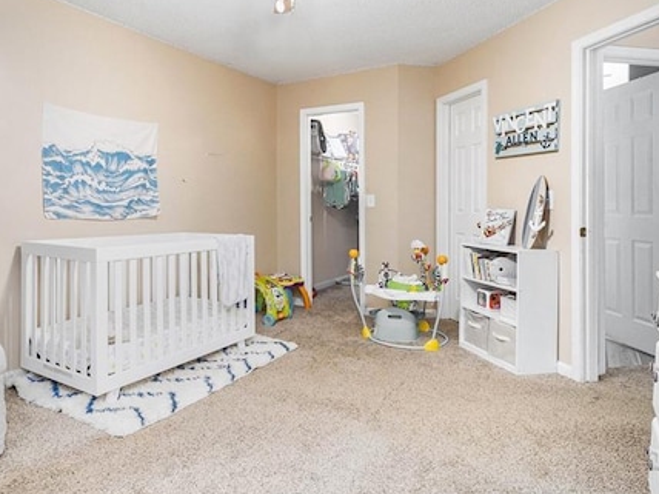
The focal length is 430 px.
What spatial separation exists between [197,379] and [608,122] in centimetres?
352

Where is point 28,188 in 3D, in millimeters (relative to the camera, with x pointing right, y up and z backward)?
(-1781, 346, -2308)

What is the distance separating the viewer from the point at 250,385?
241 cm

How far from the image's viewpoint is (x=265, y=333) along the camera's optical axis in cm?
344

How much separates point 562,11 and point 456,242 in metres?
1.87

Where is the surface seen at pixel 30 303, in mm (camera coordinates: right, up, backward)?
(-1722, -328, -2264)

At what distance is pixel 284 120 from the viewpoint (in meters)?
4.45

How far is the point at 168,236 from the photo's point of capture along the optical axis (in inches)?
125

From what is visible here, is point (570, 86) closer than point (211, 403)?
No

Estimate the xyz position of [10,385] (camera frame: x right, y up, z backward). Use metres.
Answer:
(-1.74, -0.75, -2.15)

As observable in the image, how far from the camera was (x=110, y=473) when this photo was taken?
154 cm

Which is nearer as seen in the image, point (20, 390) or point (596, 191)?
point (20, 390)

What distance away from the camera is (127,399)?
6.87 feet

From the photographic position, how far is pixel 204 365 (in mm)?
2614

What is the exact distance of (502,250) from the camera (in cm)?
290

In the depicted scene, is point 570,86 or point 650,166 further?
point 650,166

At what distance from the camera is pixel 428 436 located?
1.97m

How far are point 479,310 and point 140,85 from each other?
287cm

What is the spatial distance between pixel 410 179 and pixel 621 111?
1554 mm

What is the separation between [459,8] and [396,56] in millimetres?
915

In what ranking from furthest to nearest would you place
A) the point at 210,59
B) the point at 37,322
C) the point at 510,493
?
1. the point at 210,59
2. the point at 37,322
3. the point at 510,493

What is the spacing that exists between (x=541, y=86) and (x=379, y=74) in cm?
150

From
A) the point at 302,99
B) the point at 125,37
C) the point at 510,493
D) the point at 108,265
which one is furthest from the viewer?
the point at 302,99
